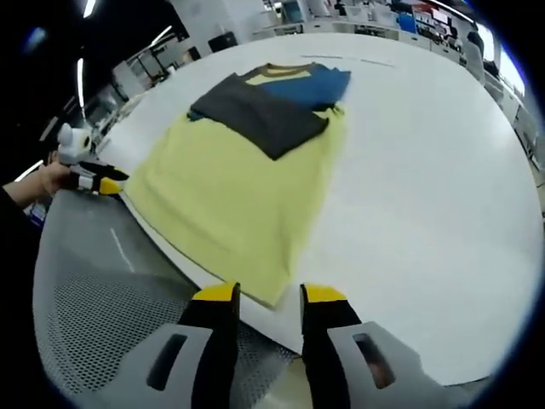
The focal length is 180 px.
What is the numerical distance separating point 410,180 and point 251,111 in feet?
0.797

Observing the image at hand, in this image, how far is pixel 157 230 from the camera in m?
0.203

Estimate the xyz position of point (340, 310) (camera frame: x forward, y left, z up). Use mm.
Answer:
(72, -35, -51)

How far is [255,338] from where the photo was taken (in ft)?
0.384

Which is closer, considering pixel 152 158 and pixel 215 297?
pixel 215 297

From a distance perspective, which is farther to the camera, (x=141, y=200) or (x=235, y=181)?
(x=141, y=200)

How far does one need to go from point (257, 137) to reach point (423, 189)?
205 millimetres

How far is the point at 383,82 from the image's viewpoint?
232mm

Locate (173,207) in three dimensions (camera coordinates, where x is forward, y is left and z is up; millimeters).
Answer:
(211, 124, -3)

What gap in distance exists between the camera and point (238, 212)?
0.176 metres

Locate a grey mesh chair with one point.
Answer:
(94,298)

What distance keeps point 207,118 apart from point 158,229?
0.741 feet

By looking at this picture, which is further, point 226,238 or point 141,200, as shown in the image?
point 141,200

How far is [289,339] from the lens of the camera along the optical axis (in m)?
0.107

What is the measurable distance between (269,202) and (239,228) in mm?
37

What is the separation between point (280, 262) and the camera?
139 millimetres

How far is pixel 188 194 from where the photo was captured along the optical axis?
21.3 cm

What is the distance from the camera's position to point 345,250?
0.129 metres
